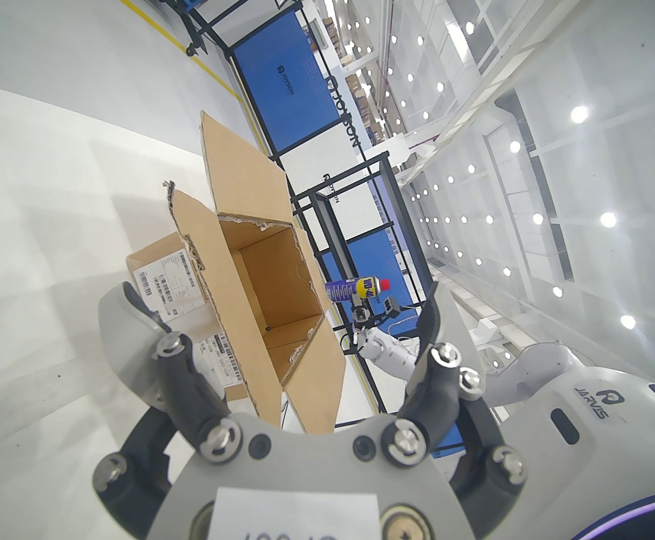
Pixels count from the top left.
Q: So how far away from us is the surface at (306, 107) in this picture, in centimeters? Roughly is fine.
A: Approx. 302 centimeters.
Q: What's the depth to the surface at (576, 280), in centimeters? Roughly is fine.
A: Approx. 394 centimeters.
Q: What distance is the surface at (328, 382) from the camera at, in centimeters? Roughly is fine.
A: Approx. 42 centimeters.
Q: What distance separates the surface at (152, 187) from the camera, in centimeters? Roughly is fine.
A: Approx. 42 centimeters.
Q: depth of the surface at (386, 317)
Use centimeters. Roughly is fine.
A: Approx. 76 centimeters.
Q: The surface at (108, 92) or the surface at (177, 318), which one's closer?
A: The surface at (177, 318).
